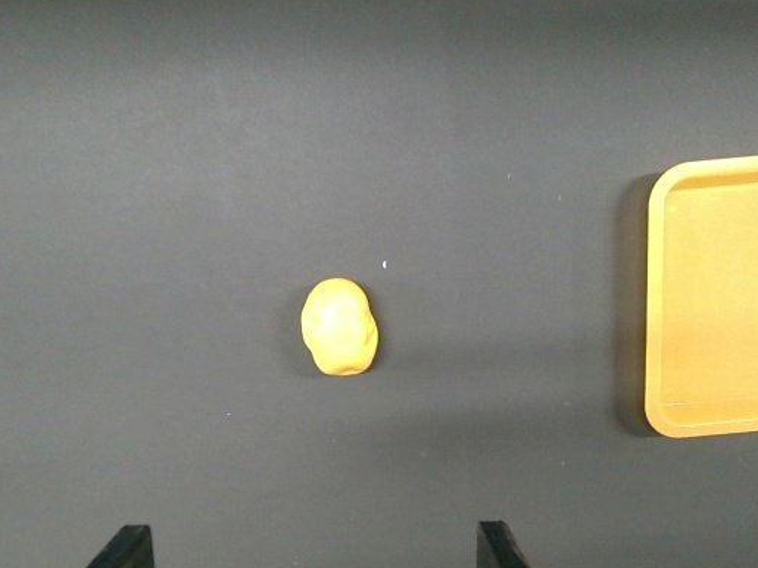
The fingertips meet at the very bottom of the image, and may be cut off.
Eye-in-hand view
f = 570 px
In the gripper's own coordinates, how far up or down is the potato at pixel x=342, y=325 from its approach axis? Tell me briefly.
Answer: The gripper should go 0.049 meters up.
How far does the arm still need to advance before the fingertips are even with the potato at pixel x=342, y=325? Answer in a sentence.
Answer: Depth-wise, along the approach, the potato at pixel x=342, y=325 lies in front of the fingers by 0.357 meters.
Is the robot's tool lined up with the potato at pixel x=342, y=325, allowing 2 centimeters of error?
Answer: Nope
